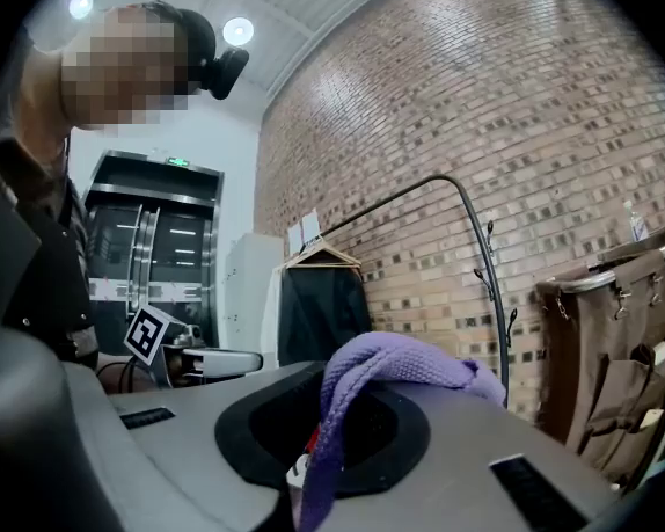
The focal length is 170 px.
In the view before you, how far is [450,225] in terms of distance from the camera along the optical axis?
733 mm

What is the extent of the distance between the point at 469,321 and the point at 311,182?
1.579 m

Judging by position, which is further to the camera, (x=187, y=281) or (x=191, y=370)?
(x=187, y=281)

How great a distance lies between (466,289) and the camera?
66.9 centimetres

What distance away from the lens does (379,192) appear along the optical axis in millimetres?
1022

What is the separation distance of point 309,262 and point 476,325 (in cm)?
88.7

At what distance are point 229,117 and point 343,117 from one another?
10.148 feet

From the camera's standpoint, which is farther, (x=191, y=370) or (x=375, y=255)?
(x=375, y=255)

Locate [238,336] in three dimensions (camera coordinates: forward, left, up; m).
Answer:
(1.531, 0.925, -0.694)

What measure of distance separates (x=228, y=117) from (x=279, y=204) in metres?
2.822

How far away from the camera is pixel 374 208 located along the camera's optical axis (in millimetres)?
813

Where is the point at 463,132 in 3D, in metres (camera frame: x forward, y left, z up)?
(0.656, -0.683, 0.691)

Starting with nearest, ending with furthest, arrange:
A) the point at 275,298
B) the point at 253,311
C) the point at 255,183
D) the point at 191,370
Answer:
the point at 191,370, the point at 275,298, the point at 253,311, the point at 255,183

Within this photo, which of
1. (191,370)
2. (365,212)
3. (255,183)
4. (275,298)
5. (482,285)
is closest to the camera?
(191,370)

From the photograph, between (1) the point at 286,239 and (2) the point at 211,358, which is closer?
(2) the point at 211,358

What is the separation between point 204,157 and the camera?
2.222 metres

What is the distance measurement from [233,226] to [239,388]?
277.2cm

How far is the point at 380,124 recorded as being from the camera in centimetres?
102.2

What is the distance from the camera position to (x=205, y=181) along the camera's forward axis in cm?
225.0

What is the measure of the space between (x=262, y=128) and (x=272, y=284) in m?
3.710

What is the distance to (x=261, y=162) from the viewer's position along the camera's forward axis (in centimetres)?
263.7

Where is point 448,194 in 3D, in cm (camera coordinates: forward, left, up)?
(73.6, -56.9, 35.1)

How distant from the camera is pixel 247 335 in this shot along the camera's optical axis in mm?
1360
